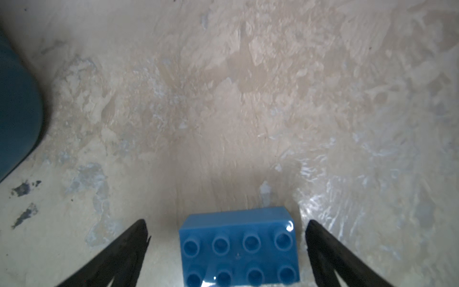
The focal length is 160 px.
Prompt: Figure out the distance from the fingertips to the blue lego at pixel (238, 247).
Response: 9mm

